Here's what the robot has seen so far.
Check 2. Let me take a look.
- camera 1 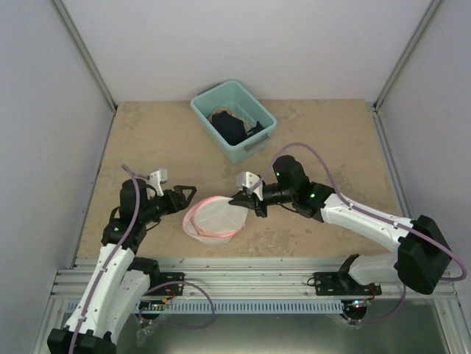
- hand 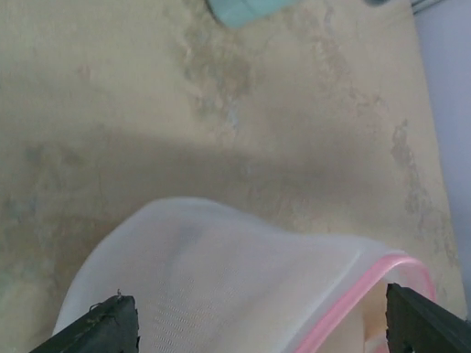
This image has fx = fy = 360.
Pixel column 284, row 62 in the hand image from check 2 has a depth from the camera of 38.3 cm.
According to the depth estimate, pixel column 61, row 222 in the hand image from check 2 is 20.2 cm from the camera.
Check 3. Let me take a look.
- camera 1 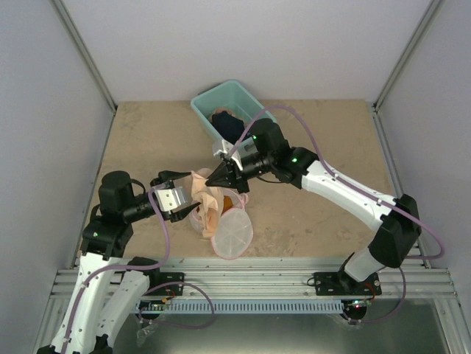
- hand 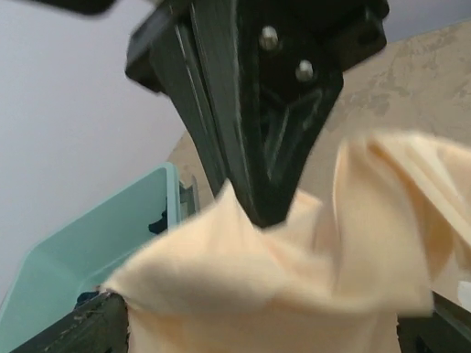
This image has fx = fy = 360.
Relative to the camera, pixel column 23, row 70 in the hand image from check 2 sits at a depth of 20.4 cm.
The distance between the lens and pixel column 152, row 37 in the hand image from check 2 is 26.9 cm.
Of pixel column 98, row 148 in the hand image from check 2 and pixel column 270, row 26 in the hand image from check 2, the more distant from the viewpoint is pixel column 270, row 26 in the hand image from check 2.
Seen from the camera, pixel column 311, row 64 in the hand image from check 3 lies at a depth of 13.6 cm.
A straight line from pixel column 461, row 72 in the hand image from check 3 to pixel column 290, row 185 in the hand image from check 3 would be 56.1 cm long.
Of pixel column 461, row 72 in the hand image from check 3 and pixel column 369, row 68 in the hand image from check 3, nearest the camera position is pixel column 461, row 72 in the hand image from check 3.
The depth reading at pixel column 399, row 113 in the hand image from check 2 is 59.1 cm.
